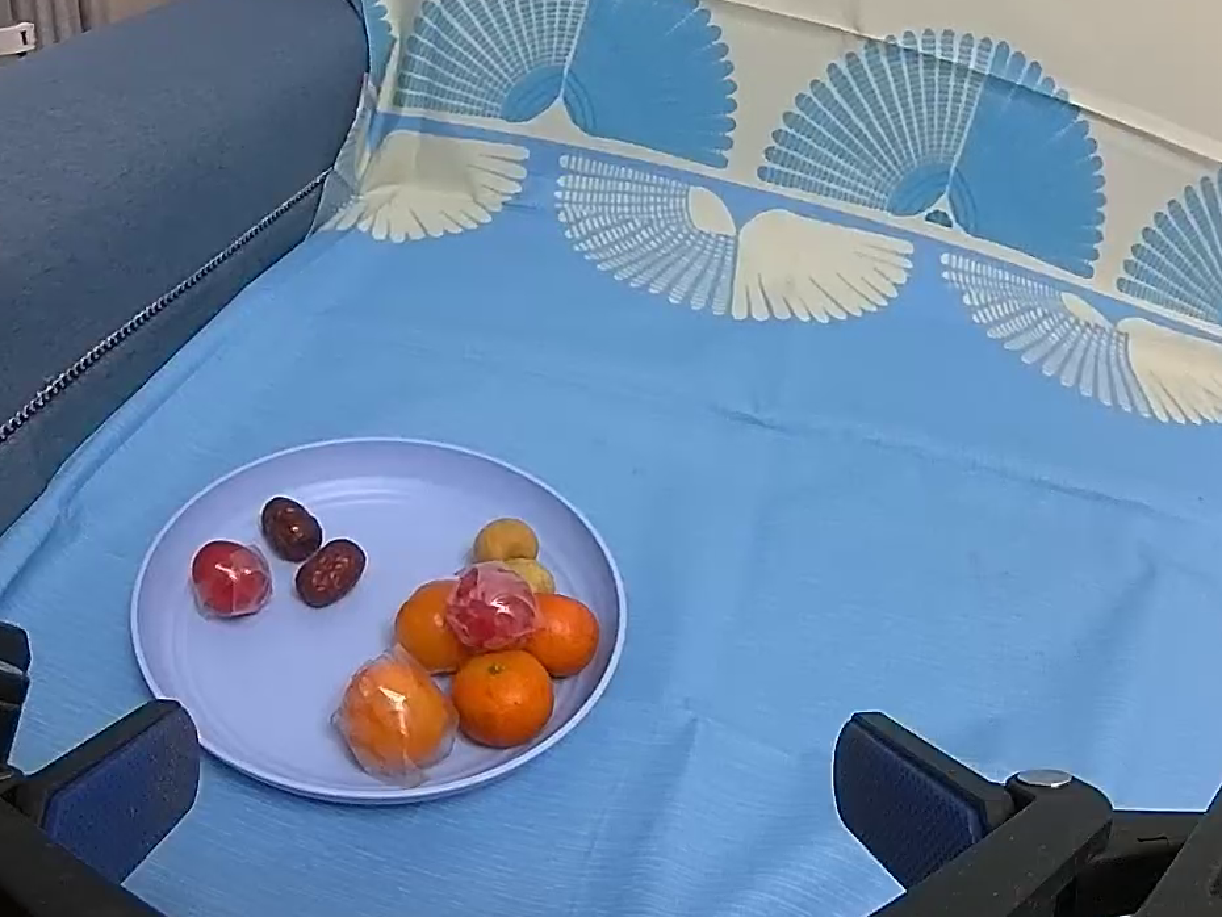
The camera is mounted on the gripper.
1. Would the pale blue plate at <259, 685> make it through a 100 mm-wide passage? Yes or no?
no
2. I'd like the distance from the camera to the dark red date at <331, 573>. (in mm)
around 410 mm
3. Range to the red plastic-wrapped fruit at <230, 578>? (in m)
around 0.391 m
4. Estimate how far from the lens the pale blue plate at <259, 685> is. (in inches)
around 14.8 in
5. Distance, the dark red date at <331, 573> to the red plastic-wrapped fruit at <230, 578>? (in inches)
around 1.7 in
